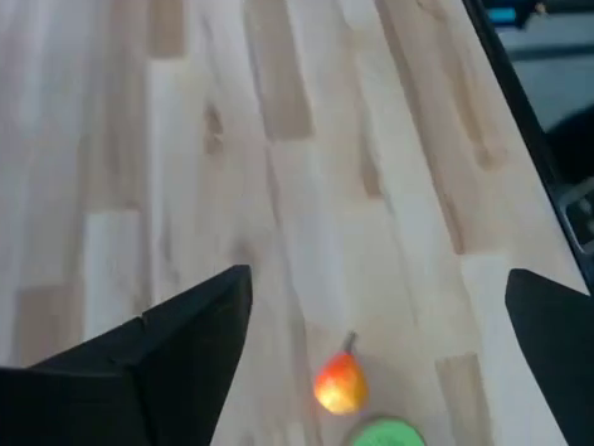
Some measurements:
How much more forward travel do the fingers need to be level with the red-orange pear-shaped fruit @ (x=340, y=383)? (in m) About 0.099 meters
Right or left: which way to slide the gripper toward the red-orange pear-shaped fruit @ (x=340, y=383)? Left
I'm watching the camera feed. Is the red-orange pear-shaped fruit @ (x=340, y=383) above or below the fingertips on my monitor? Below
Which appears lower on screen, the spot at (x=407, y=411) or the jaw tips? The spot at (x=407, y=411)
